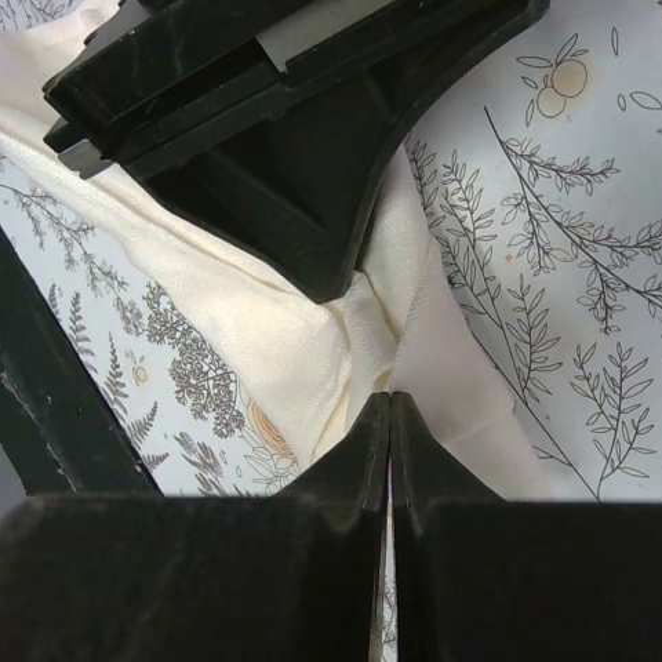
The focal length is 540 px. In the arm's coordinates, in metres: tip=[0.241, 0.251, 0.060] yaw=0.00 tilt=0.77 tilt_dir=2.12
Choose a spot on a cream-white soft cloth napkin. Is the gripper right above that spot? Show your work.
Cream-white soft cloth napkin: at (311, 362)
Spot straight below the gripper: (453, 364)
Error right in the picture ~ -0.047 m
Error up in the picture ~ 0.000 m
Picture right, in the arm's axes = (cos(yaw), sin(yaw)) = (cos(0.00), sin(0.00)) = (1.000, 0.000)
Picture up, in the arm's axes = (-sin(yaw), cos(yaw)) = (0.000, 1.000)
Move = error right * picture right + error up * picture up = -0.047 * (1.000, 0.000) + 0.000 * (0.000, 1.000) = (-0.047, 0.000) m
Goal = tip + move = (0.241, 0.251) + (-0.047, 0.000) = (0.194, 0.251) m
Length of the move = sqrt((-0.047)**2 + 0.000**2) = 0.047 m
Lined up (within 0.02 m)? 0.047 >= 0.02, so no
